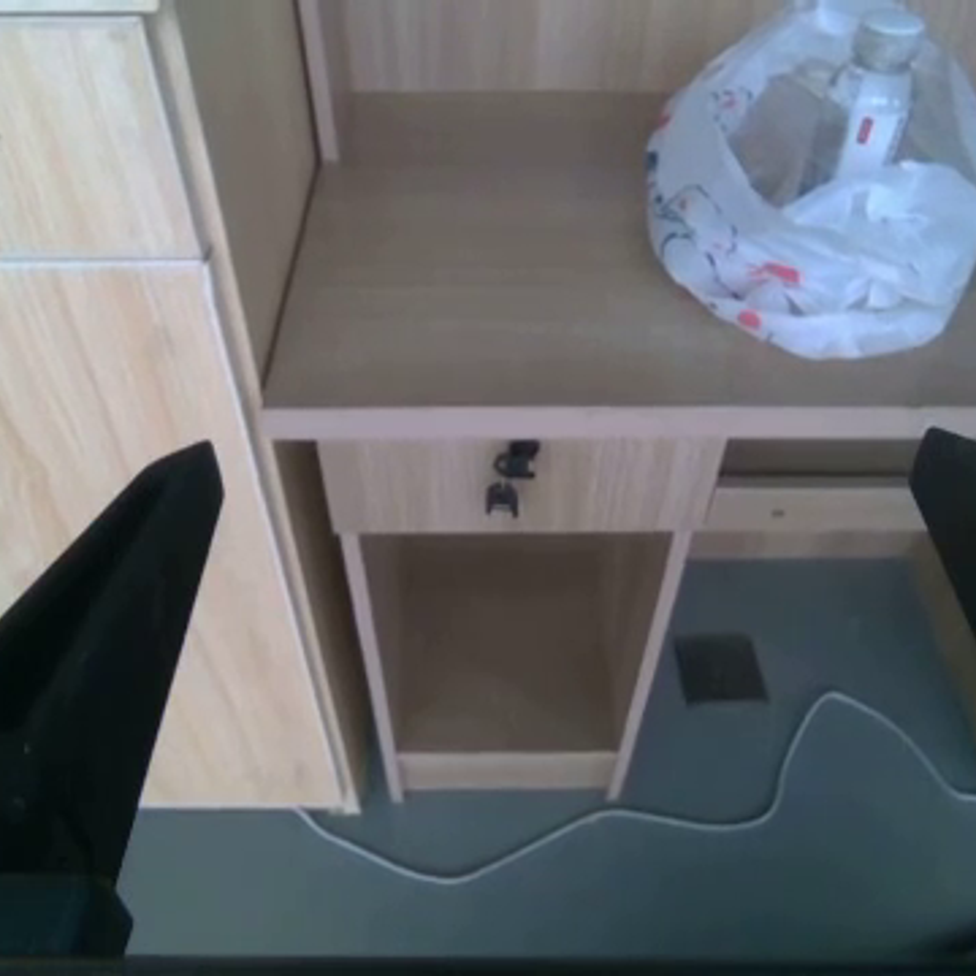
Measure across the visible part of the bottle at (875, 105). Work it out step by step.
Real span ≈ 4.5 cm
Endpoints: (827, 93), (906, 114)
Apparent span = √((906 - 827)² + (114 - 93)²) = 82 px
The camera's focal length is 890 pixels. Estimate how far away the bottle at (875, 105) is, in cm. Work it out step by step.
Distance from the camera = focal length · real span / apparent span = 890 · 4.5 / 82 = 48.8 cm
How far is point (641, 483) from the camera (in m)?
0.584
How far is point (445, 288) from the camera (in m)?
0.588
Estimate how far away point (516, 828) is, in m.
0.965
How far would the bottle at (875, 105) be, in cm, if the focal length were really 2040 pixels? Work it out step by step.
Distance from the camera = focal length · real span / apparent span = 2040 · 4.5 / 82 = 112.0 cm
